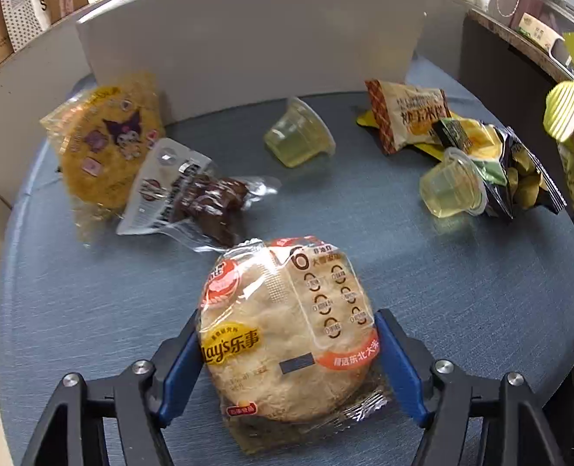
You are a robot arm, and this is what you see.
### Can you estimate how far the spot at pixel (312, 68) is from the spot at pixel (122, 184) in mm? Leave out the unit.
177

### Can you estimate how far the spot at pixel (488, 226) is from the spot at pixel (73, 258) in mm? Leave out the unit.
299

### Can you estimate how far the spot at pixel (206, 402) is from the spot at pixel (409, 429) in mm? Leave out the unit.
102

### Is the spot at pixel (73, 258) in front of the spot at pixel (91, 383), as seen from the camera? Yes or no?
no

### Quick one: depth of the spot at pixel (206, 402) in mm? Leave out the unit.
105

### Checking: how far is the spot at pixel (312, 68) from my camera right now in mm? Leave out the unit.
200

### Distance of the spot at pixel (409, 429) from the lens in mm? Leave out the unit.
96

